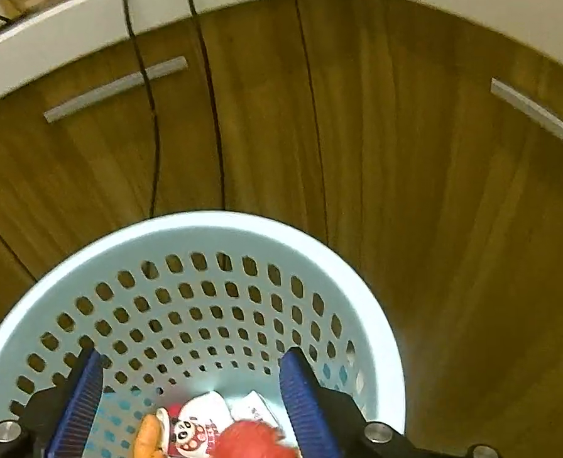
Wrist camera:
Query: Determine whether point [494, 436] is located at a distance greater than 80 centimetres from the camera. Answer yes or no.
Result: No
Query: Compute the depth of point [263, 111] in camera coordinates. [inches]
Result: About 16.1 inches.
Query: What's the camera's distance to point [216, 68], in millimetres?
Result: Looks like 357 millimetres.
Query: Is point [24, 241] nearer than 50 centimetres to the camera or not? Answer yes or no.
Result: Yes
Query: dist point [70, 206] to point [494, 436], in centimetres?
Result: approx 54.6 centimetres
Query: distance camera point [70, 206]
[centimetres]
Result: Somewhere near 38.2 centimetres.
